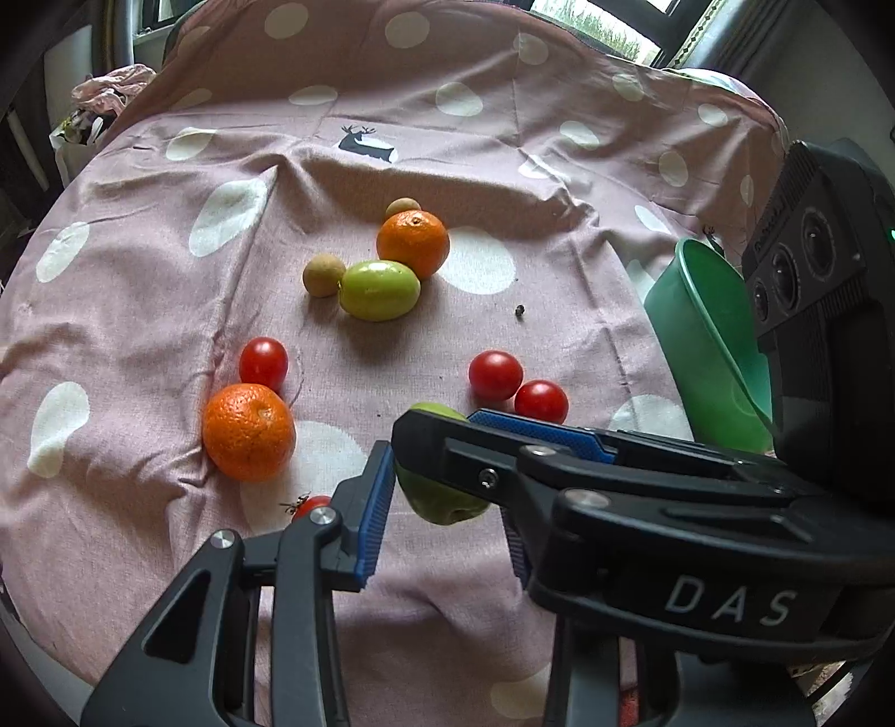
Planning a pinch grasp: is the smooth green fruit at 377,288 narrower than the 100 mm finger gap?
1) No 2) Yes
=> 2
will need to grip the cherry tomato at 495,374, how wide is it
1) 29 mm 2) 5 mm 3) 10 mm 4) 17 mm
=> 1
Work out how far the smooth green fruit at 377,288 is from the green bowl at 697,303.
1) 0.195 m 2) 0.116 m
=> 1
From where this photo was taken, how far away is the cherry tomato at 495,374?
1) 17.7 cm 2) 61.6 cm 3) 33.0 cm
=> 1
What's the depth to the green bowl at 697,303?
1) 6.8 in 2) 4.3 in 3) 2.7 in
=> 1
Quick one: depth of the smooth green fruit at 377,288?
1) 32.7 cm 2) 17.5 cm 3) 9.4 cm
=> 2
